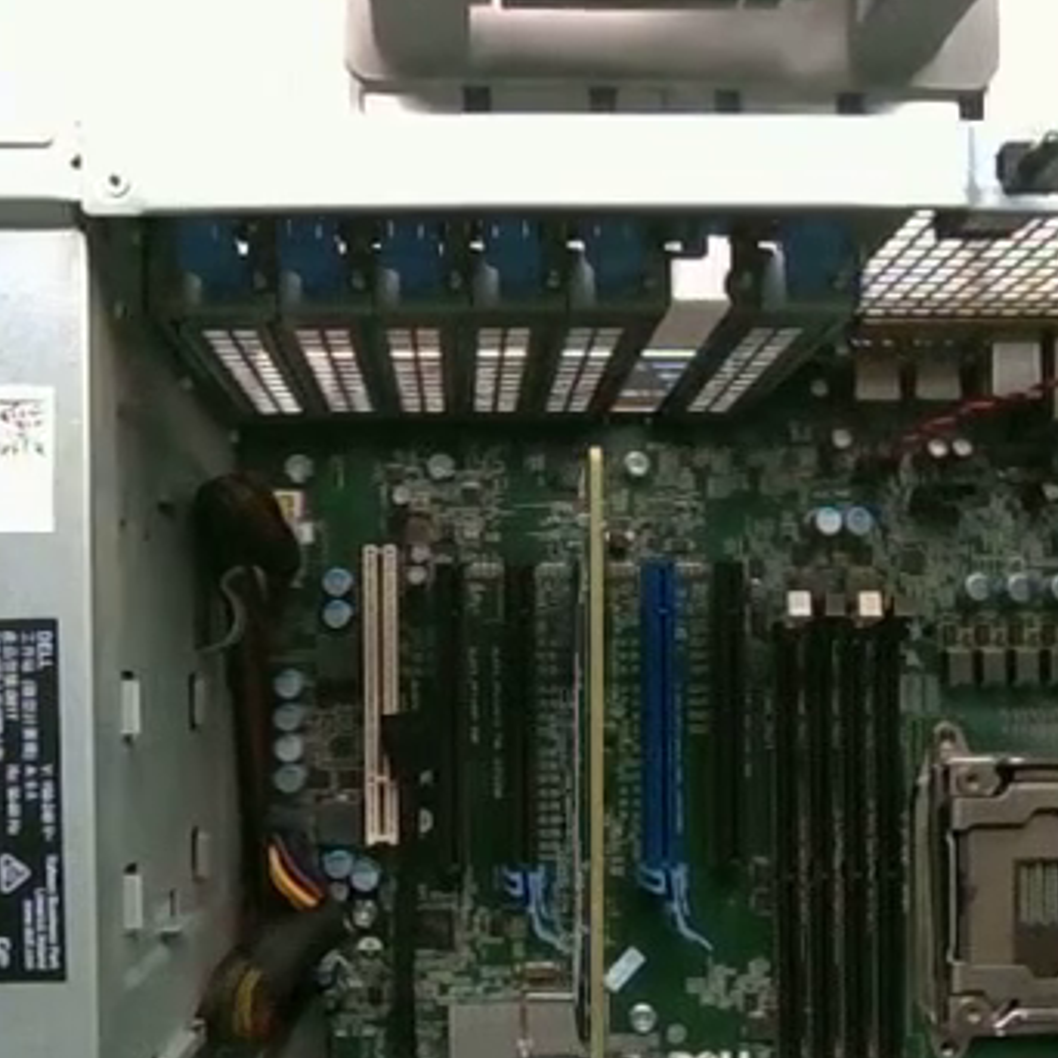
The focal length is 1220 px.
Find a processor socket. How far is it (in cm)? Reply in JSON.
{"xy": [1037, 849], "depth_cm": 36.4}
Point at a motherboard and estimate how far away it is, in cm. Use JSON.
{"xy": [824, 759], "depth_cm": 36.2}
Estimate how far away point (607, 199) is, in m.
0.214
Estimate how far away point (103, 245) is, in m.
0.224
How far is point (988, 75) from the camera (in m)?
0.384
